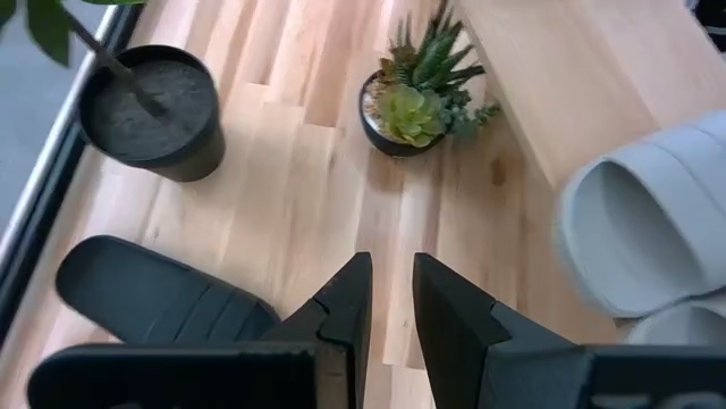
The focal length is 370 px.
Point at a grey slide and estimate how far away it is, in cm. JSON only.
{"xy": [641, 217], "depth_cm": 23.0}
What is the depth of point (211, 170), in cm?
40.2
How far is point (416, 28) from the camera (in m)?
0.488
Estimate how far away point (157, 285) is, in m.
0.335
